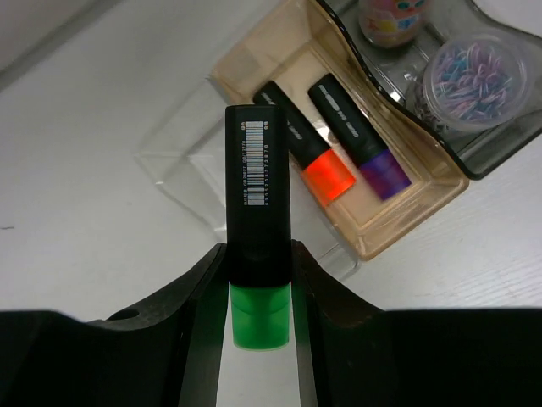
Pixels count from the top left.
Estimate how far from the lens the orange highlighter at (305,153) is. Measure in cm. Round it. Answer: 26 centimeters
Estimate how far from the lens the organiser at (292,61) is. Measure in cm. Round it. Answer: 27 centimeters
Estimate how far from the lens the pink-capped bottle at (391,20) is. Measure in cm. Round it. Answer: 21 centimeters
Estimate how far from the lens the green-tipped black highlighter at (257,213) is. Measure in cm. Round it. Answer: 13 centimeters
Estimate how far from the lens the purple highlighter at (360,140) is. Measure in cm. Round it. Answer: 25 centimeters
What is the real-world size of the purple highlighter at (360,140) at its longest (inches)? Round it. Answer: 4 inches
